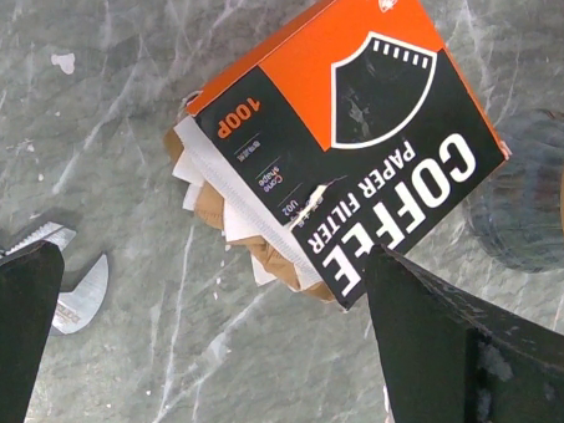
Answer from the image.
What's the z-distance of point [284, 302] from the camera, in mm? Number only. 335
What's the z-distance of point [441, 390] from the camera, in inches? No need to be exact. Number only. 4
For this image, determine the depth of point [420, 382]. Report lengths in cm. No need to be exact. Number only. 11
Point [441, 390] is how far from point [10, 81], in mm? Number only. 253
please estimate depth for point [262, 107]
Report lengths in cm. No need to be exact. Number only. 26
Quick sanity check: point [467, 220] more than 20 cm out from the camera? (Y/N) Y
